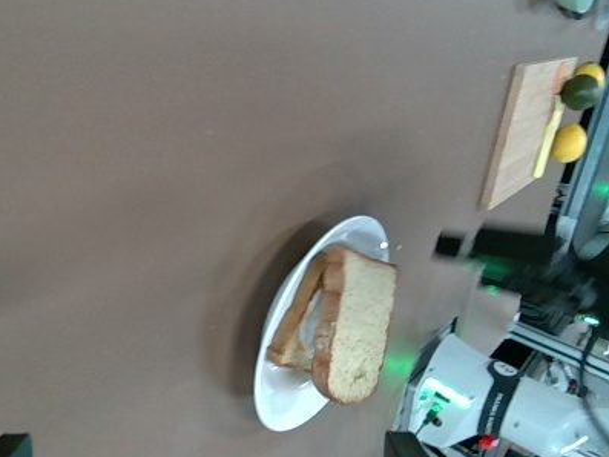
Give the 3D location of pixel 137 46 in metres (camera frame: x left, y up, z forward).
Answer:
(0.094, 0.102, 0.324)

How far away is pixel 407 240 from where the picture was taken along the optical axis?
2.563 ft

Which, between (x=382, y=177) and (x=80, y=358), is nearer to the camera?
(x=80, y=358)

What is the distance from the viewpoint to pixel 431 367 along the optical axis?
102.1cm

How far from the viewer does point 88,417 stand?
0.39 meters

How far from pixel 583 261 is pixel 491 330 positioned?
3.182 ft

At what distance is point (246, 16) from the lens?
391 millimetres

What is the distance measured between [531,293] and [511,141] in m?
0.48

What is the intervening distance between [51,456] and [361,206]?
38.4 centimetres

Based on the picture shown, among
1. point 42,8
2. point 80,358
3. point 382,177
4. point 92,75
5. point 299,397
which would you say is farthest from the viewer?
point 382,177

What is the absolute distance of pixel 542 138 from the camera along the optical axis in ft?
3.79

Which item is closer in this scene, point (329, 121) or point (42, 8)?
point (42, 8)

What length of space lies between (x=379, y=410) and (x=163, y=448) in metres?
0.52

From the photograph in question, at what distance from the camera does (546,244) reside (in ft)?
1.83

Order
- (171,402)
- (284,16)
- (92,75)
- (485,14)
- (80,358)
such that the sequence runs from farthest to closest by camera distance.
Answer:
(485,14) > (171,402) > (284,16) > (80,358) > (92,75)

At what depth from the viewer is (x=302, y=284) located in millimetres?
558

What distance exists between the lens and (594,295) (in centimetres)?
52.9

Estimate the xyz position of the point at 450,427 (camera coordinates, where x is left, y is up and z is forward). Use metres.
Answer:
(-0.238, -0.329, 1.012)

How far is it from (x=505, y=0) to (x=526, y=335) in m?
1.10

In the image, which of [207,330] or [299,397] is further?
[299,397]

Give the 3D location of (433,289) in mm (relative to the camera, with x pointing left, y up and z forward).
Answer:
(-198, -94, 951)

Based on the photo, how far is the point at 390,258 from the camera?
2.479 ft

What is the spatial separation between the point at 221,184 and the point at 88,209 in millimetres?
117
